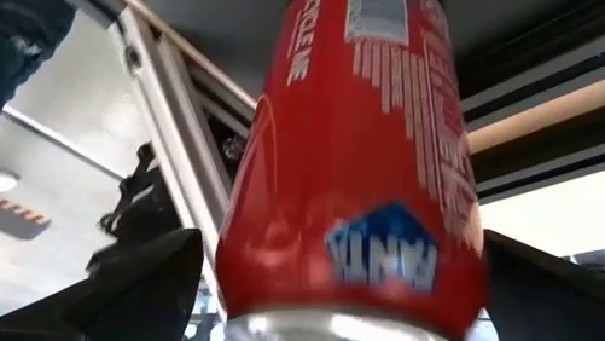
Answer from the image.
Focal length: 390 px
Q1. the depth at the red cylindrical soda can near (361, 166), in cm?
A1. 8.2 centimeters

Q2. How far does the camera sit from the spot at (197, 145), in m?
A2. 0.166 meters

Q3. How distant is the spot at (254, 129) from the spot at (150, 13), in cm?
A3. 9.7 centimeters

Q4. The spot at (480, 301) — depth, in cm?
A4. 8.1 centimeters

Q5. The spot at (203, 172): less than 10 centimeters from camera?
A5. No

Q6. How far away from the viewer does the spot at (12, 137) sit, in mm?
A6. 1336 millimeters

